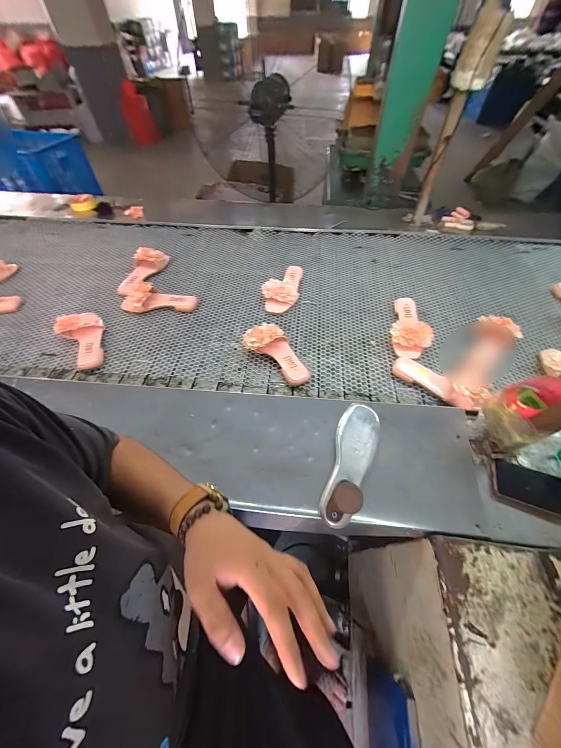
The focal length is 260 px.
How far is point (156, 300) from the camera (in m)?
0.824
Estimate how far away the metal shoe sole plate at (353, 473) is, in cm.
50.9
